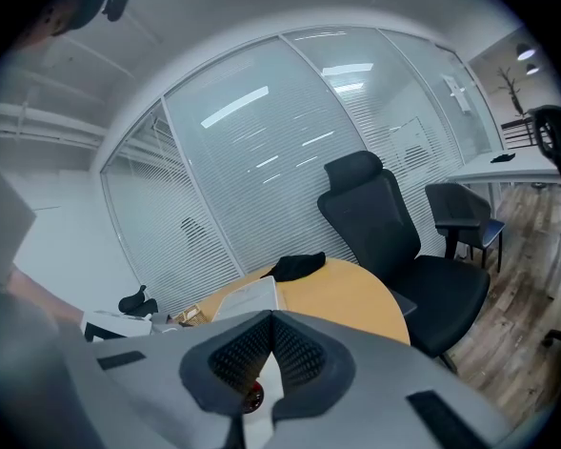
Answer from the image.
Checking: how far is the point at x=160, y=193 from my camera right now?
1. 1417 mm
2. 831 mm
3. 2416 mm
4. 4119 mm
2. 831 mm

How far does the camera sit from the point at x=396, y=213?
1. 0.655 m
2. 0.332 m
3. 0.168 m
1. 0.655 m

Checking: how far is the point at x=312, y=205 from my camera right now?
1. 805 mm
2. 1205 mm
1. 805 mm

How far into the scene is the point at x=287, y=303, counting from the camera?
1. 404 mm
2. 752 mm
1. 404 mm

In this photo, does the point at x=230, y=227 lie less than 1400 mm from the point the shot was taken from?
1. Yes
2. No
1. Yes

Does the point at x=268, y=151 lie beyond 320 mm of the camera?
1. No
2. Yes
2. Yes

